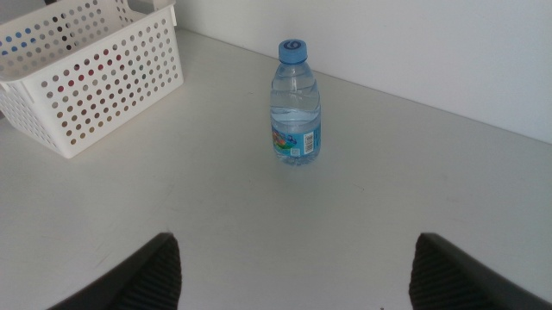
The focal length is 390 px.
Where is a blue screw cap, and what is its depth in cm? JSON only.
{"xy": [291, 47], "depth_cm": 43.0}
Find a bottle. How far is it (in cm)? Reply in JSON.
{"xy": [294, 94], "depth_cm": 45.1}
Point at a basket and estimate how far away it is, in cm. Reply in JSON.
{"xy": [90, 67], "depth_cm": 51.4}
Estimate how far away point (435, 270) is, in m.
0.102
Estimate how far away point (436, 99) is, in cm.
59.6
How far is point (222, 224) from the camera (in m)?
0.465
